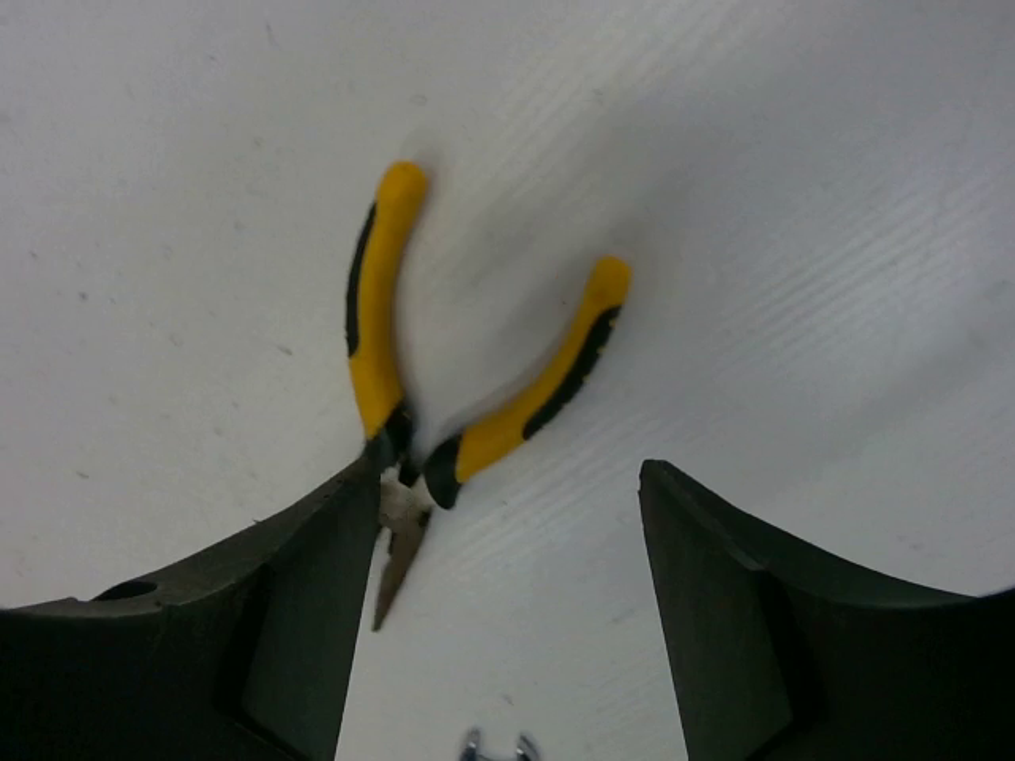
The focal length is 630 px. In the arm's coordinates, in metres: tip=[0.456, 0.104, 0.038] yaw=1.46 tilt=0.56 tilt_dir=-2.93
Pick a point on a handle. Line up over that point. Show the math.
Handle: at (501, 432)
Spot straight below the gripper: (536, 417)
Gap right in the image ≈ -0.010 m
Gap up in the image ≈ -0.006 m
Image right, in the arm's axes = (cos(yaw), sin(yaw)) = (cos(1.46), sin(1.46)) = (0.111, 0.994)
Image up, in the arm's axes = (-sin(yaw), cos(yaw)) = (-0.994, 0.111)
Move = gap right × image right + gap up × image up = -0.010 × (0.111, 0.994) + (-0.006) × (-0.994, 0.111) = (0.005, -0.011) m
Target = tip + move = (0.456, 0.104) + (0.005, -0.011) = (0.461, 0.093) m
Length of the move = √(0.005² + (-0.011)²) = 0.012 m
Lined up to begin with (within 0.02 m)? 0.012 < 0.02, so yes
